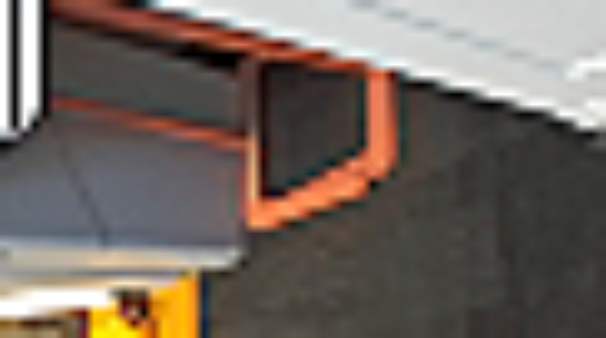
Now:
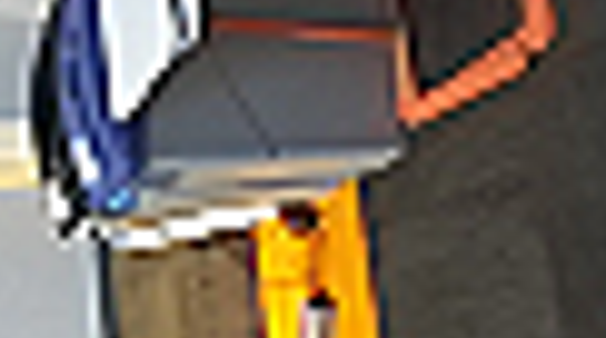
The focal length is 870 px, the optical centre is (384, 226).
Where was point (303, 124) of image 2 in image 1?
[142, 217]
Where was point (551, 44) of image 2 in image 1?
[390, 171]
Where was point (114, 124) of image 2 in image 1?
out of view
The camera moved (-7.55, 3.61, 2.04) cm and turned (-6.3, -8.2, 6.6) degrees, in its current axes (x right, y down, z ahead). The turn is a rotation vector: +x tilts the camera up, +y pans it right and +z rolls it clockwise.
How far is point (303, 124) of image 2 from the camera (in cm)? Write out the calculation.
Match in image 1: (142, 217)
Lens distortion: small
Without the rotation = (142, 217) rotated by (6.3, 8.2, -6.6) degrees = (266, 143)
Disparity in x = 266 - 303 = -37 px
Pixels from centre = 266 - 384 = -118 px
Depth = (focal length * move right - pixels from centre * move ahead) / disparity = (870 * (-7.55) - (-118) * 2.04) / (-37) = (-6568.5 - (-240.72)) / (-37) = -6327.78 / (-37) = 171.0 cm
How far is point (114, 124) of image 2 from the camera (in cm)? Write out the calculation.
Match in image 1: out of view, so can't triangulate
Depth by eye ~ 157.8 cm
